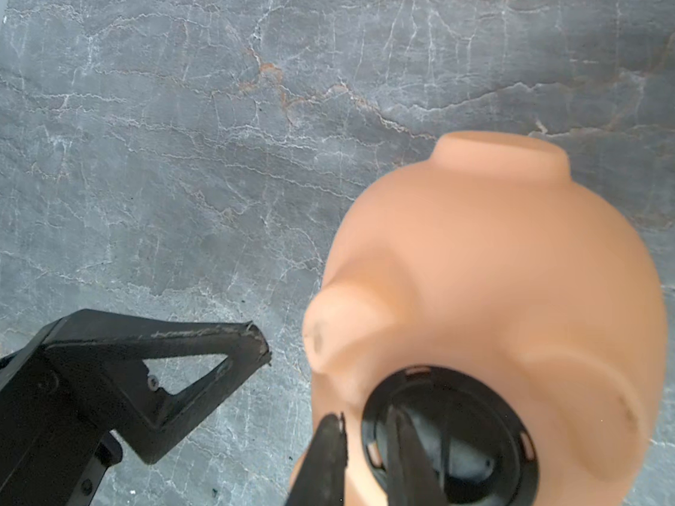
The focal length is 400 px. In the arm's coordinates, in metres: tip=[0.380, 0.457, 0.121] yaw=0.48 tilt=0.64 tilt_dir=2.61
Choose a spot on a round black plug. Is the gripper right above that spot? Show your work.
Round black plug: at (461, 454)
Spot straight below the gripper: (379, 414)
Gap right in the image ≈ 0.020 m
Gap up in the image ≈ -0.007 m
Image right, in the arm's axes = (cos(yaw), sin(yaw)) = (cos(0.48), sin(0.48)) = (0.887, 0.462)
Image up, in the arm's axes = (-sin(yaw), cos(yaw)) = (-0.462, 0.887)
Move = gap right · image right + gap up · image up = 0.020 · (0.887, 0.462) + (-0.007) · (-0.462, 0.887) = (0.021, 0.003) m
New position = tip + move = (0.380, 0.457) + (0.021, 0.003) = (0.401, 0.460) m
Length of the move = √(0.021² + 0.003²) = 0.021 m
Lined up (within 0.02 m)? 0.021 ≥ 0.02, so no
